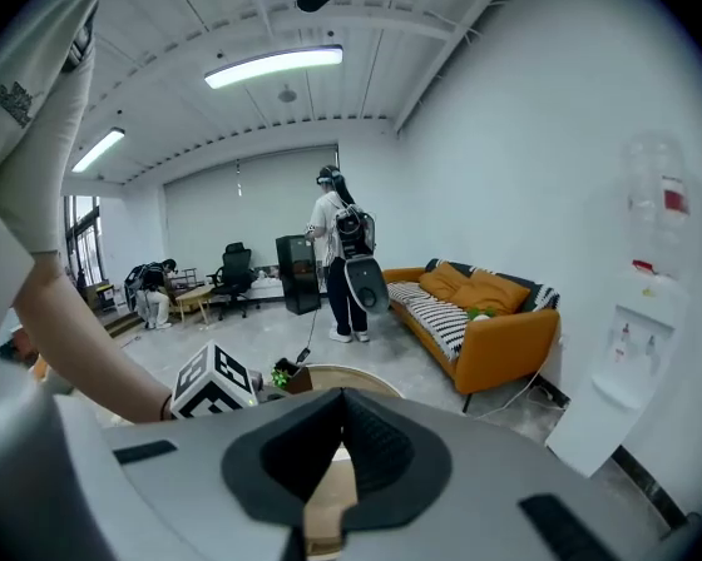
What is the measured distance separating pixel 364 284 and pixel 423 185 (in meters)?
2.032

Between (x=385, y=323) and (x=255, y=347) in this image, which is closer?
(x=255, y=347)

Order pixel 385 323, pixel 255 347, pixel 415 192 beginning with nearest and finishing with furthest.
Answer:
1. pixel 255 347
2. pixel 385 323
3. pixel 415 192

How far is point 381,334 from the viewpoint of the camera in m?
1.913

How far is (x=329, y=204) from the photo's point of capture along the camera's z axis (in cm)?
156.6

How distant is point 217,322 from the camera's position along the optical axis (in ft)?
8.096

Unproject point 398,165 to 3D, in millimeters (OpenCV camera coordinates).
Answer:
(821, -1995, 3021)

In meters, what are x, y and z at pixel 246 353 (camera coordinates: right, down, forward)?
(-1.060, 0.732, 1.667)

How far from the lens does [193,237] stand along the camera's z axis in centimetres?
308.6

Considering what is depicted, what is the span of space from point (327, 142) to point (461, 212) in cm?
252.7

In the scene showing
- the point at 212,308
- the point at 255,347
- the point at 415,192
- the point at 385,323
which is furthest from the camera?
the point at 212,308

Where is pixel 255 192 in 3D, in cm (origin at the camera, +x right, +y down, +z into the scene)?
(-173.1, -165.2, 309.8)

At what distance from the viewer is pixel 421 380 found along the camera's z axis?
1.213 metres

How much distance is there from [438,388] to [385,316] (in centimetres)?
130.2

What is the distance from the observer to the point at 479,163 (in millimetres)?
1397

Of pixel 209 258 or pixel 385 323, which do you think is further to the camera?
pixel 209 258

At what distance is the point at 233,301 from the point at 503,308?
3.644 m

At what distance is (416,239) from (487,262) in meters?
1.533

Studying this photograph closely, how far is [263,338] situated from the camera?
6.493 ft

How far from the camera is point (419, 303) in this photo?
161.3cm

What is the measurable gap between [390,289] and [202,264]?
3.609m

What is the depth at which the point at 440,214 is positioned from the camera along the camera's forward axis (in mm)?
2192

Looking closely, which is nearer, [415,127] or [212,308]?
[415,127]
